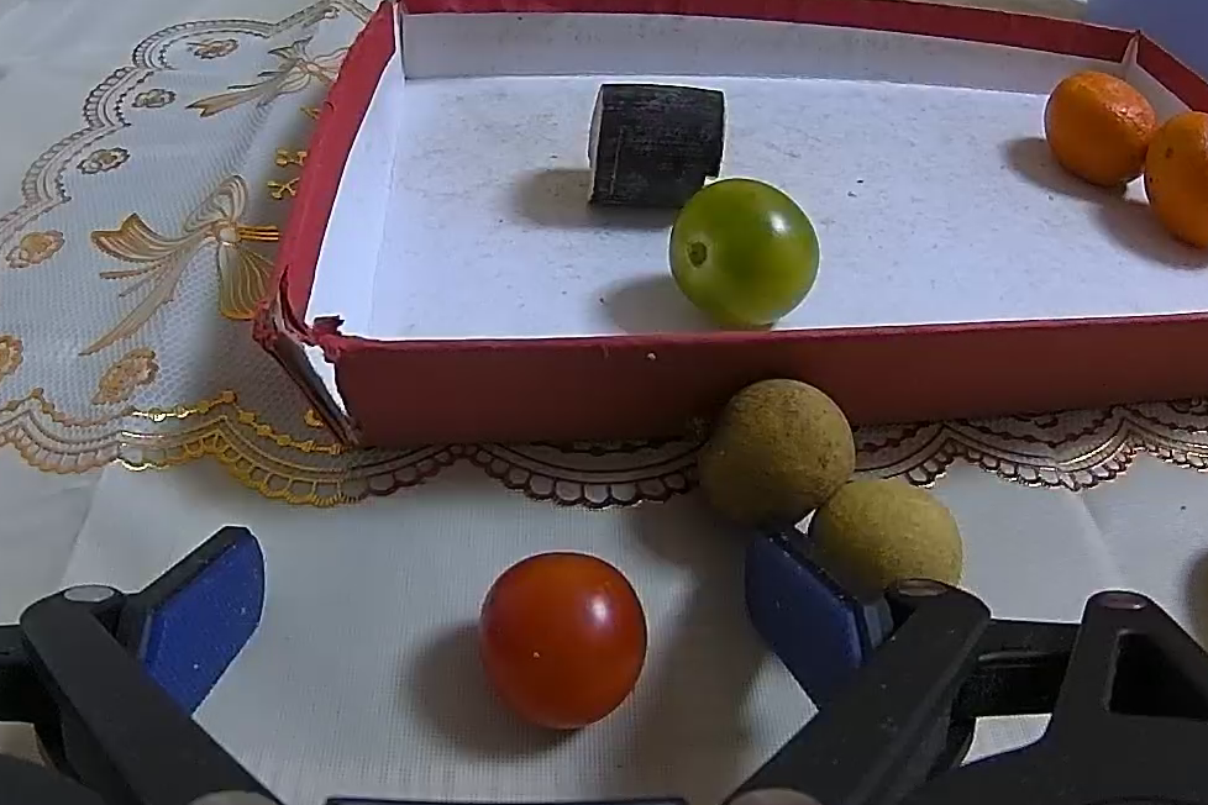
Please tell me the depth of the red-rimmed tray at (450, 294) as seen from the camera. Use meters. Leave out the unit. 0.224
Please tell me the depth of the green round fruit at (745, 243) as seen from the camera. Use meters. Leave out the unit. 0.197
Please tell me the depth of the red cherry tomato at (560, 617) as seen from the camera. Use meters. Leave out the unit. 0.131
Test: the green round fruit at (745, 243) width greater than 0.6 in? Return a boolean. true
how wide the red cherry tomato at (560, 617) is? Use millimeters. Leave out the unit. 25
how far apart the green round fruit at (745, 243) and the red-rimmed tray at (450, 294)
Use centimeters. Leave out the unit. 7.2
